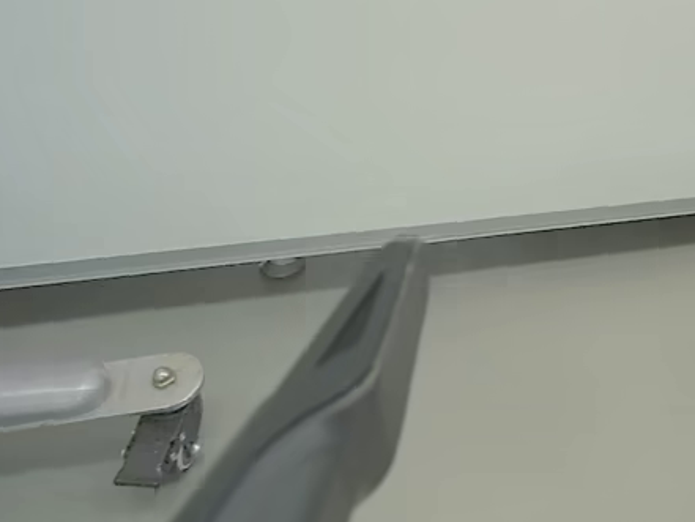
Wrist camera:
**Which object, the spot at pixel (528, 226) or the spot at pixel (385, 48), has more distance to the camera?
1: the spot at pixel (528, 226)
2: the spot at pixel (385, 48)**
1

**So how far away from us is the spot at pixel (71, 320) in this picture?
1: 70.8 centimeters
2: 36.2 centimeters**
1

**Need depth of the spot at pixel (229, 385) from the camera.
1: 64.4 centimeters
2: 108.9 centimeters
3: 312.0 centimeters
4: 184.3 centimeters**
1

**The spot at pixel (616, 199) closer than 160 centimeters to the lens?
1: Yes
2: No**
1

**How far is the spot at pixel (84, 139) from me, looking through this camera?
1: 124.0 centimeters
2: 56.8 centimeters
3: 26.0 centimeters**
2

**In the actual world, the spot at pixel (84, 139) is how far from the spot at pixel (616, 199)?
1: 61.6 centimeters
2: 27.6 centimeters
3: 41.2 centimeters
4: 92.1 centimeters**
3

